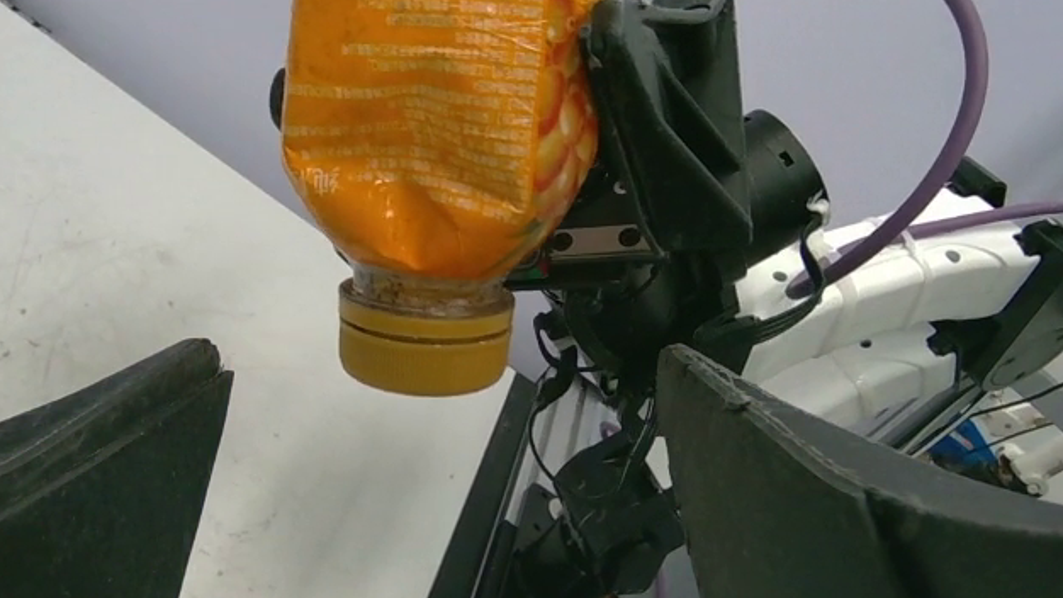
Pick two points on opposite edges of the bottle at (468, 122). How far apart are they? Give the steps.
Real size ≈ 6.3 cm
Edges: (283, 114), (597, 129)
Apparent size = √((597 − 283)² + (129 − 114)²) = 314 px
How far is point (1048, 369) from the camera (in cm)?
64.4
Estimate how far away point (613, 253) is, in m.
0.213
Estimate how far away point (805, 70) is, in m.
0.683
